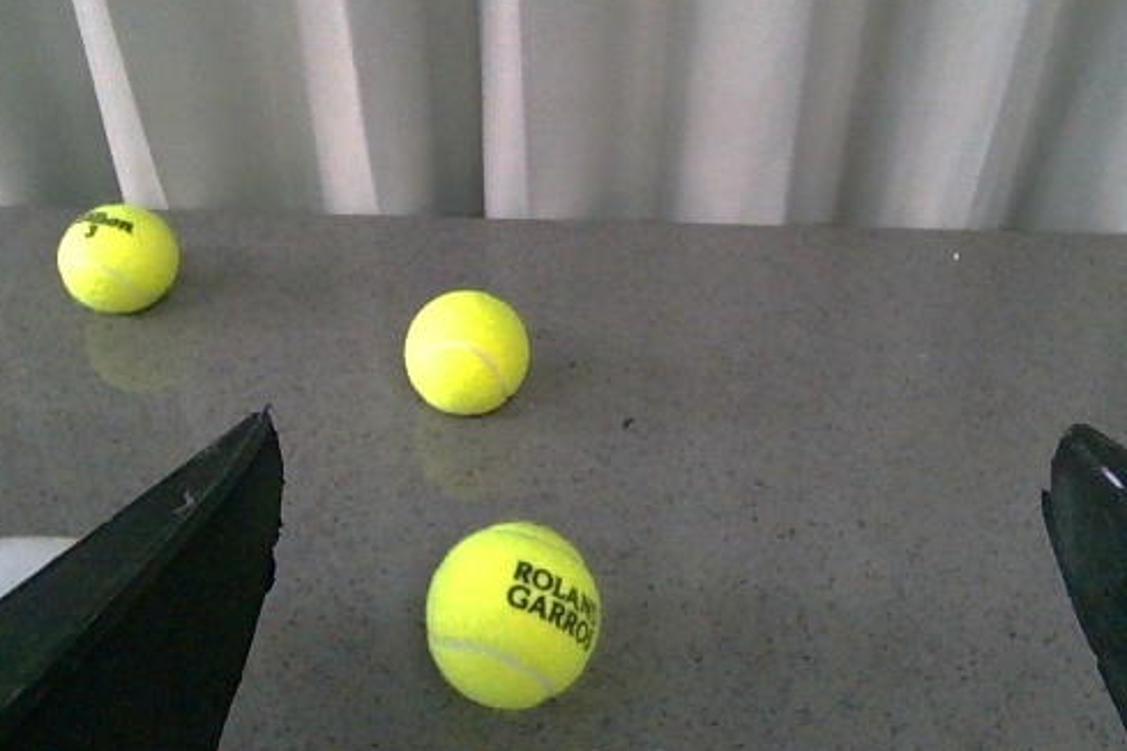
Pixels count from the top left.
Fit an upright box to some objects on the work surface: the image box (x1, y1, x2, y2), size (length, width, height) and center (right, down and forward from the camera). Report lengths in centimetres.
- yellow tennis ball: [426, 523, 602, 710], [6.0, 5.3, 6.6], [-1.9, 10.2, 37.0] cm

